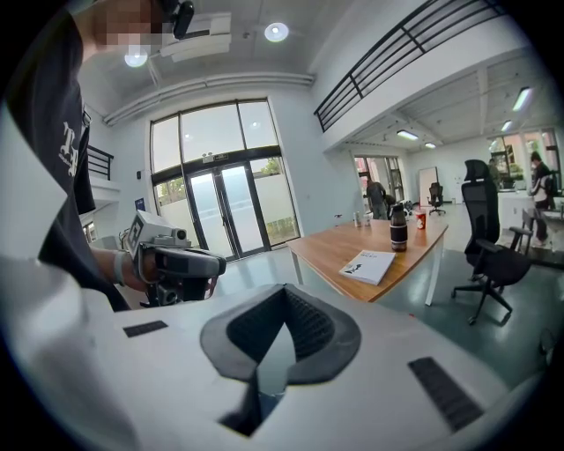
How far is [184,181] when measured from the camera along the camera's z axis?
109.88 inches

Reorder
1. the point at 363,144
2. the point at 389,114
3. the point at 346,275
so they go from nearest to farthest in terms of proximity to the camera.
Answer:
1. the point at 346,275
2. the point at 389,114
3. the point at 363,144

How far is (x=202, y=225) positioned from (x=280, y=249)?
7.087 feet

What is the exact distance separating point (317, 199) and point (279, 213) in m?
1.110

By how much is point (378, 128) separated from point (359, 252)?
12.851 feet

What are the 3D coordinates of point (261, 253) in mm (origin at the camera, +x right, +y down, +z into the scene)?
(-646, 936, 3570)

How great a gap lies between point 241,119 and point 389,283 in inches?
173.46

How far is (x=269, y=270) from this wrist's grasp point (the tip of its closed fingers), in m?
2.669

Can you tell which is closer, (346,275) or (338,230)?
(346,275)

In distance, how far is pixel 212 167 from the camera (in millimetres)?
2986

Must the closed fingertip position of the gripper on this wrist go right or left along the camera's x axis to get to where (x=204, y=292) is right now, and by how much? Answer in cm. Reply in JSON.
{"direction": "left", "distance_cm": 12.7}

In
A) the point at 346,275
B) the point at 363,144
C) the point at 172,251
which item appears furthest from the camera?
the point at 363,144

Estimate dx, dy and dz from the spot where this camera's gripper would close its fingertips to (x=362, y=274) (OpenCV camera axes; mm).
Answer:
(348, 189, 404)

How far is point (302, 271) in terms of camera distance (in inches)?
87.53

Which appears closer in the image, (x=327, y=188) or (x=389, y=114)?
(x=389, y=114)

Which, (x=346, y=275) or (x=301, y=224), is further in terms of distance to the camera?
(x=301, y=224)

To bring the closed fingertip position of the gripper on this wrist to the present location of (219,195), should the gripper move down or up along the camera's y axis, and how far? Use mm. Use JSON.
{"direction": "up", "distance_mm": 644}

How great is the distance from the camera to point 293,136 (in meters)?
3.305

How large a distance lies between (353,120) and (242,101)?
314.3cm

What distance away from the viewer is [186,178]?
9.265ft

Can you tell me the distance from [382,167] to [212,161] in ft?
20.573

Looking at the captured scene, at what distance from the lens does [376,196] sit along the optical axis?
319.1 cm

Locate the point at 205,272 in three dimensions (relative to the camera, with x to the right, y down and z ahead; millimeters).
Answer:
(-100, 68, 148)

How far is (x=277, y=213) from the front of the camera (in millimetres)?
3607

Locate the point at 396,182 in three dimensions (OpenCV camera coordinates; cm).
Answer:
(512.8, -168.5, 495.9)

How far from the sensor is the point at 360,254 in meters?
0.687

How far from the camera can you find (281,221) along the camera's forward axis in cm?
366.1
